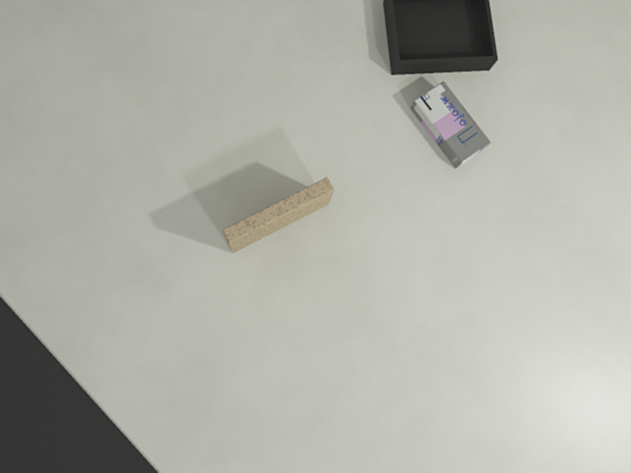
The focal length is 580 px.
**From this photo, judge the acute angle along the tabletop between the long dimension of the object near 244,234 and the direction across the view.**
28 degrees

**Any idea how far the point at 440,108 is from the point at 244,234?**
18.8 cm

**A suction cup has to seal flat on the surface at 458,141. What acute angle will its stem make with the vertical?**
0 degrees

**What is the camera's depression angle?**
79 degrees

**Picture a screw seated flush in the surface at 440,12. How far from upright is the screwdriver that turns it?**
0 degrees

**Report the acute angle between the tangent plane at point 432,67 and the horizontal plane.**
90 degrees

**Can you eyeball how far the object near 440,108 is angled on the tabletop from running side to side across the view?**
54 degrees

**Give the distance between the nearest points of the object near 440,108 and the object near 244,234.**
10.1 cm

